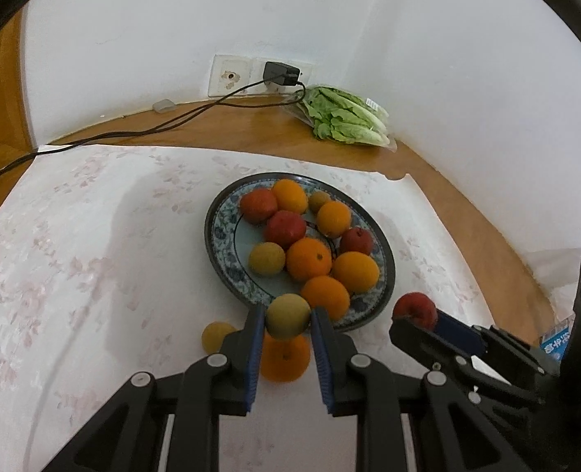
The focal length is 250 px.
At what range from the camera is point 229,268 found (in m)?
0.182

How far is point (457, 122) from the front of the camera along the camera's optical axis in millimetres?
467

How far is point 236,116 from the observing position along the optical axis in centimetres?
39.5

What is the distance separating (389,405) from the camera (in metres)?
0.055

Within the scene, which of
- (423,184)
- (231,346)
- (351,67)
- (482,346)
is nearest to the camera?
(231,346)

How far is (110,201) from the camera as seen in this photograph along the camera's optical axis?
7.79 inches

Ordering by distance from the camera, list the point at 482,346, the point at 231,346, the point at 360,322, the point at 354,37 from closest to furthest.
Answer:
the point at 231,346 < the point at 482,346 < the point at 360,322 < the point at 354,37

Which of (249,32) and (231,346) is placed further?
(249,32)

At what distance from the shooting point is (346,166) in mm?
383

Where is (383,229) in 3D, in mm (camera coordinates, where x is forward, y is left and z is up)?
(288, -112, 9)

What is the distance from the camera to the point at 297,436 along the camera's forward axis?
0.123 m

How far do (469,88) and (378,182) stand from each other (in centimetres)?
40.0

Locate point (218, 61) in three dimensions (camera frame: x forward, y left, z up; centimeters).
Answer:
(36.7, 12.8, 32.1)

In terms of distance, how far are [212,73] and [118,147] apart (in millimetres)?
234

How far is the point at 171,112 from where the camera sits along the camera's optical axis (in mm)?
353

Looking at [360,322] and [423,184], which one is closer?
[360,322]

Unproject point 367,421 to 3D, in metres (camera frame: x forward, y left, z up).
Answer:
(0.051, -0.021, -0.048)

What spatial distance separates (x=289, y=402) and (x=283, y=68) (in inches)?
20.26

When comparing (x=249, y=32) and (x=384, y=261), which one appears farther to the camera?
(x=249, y=32)

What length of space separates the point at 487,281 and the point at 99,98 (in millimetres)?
685

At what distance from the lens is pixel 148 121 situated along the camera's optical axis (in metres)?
0.321

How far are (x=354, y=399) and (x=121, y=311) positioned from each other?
158 mm

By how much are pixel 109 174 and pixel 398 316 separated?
0.302m
